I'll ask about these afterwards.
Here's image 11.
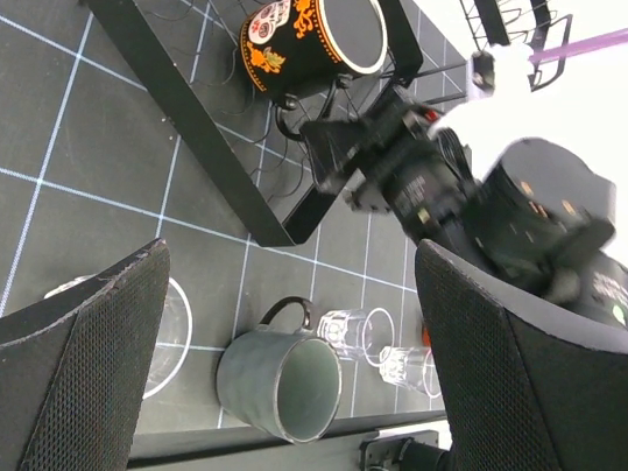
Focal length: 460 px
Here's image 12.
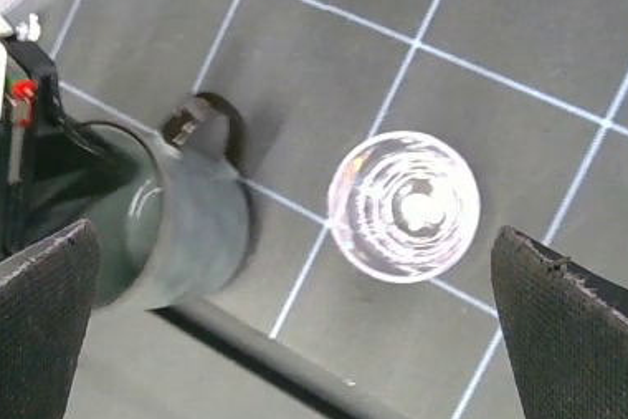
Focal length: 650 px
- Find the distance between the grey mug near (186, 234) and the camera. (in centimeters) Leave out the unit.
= 29.6
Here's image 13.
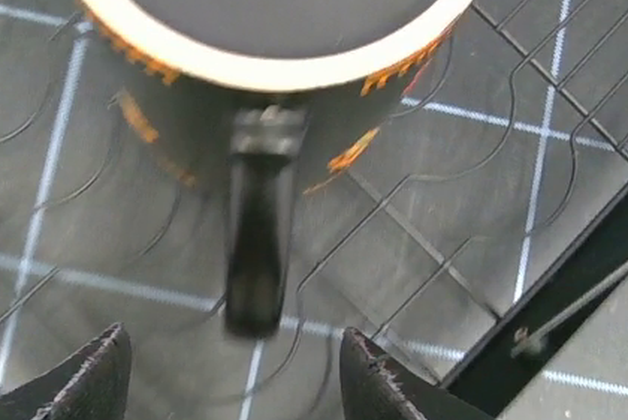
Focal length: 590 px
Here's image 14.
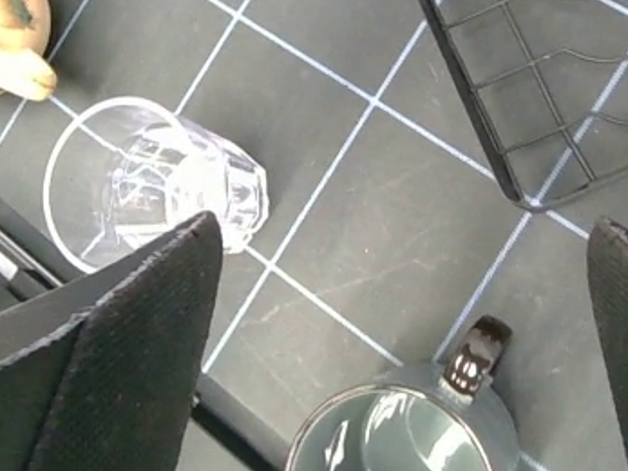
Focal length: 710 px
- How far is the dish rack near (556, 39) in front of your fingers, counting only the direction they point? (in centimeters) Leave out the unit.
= 19.8
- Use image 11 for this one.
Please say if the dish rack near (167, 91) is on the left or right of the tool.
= left
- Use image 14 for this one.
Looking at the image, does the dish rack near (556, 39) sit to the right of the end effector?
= Yes
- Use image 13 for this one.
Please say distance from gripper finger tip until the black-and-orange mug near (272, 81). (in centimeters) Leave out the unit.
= 6.5
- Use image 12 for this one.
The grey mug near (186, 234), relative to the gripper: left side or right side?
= left
